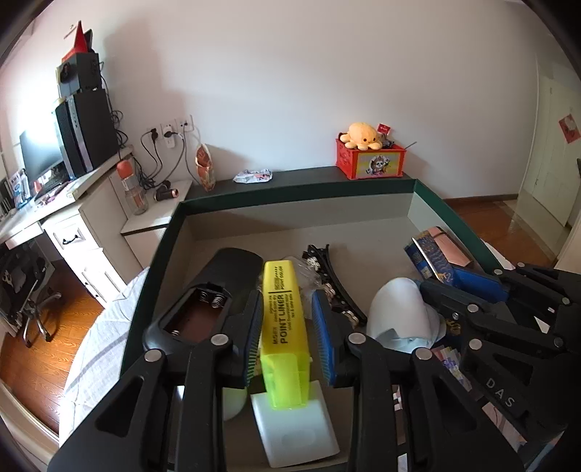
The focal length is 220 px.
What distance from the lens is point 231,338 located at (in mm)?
79

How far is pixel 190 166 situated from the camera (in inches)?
41.89

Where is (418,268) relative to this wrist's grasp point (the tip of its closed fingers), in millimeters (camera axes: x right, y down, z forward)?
(102, -12, 18)

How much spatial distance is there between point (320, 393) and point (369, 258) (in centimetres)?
14.7

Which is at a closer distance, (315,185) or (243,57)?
(315,185)

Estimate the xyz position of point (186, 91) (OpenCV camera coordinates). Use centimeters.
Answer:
(-47.4, -71.0, 82.6)

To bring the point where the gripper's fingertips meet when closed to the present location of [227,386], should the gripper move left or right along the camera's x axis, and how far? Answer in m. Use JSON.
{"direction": "left", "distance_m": 0.021}

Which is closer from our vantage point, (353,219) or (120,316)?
(120,316)

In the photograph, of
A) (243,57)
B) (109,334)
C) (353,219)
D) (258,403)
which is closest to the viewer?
(258,403)

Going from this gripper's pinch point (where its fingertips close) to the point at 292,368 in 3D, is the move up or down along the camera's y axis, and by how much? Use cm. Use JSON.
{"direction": "down", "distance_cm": 2.9}

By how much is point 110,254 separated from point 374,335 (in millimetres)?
986

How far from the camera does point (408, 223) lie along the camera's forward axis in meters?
0.253

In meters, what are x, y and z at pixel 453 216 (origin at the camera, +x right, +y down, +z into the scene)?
(0.169, -0.022, 0.177)

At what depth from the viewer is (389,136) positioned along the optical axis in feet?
3.711

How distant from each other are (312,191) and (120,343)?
24.8 centimetres

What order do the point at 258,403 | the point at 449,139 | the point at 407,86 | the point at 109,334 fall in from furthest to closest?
the point at 449,139
the point at 407,86
the point at 109,334
the point at 258,403

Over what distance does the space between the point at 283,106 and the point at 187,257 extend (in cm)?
101.1

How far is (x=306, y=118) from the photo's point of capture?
1023mm

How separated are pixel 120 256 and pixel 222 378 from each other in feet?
3.319

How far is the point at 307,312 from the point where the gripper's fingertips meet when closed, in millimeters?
31

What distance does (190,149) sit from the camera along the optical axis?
101.0 cm

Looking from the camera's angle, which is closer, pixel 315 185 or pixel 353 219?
pixel 315 185

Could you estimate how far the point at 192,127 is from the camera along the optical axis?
95.0 centimetres

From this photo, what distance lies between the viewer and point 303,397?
0.296 feet

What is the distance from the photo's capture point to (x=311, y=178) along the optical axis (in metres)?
1.072

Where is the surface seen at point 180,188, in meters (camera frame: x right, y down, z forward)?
(-0.527, -0.251, 1.019)

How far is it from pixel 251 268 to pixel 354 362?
12.6cm
